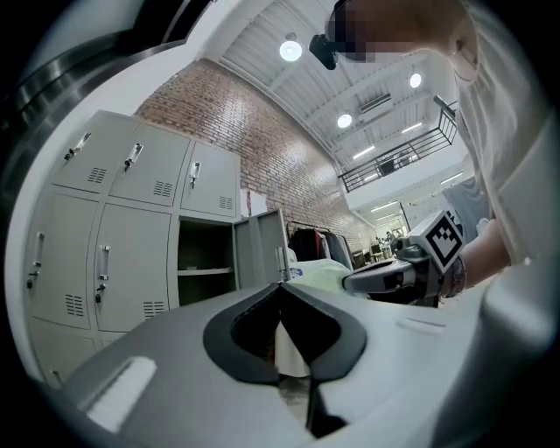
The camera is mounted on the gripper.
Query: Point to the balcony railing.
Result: column 393, row 162
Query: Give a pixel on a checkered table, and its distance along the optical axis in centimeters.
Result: no checkered table in view
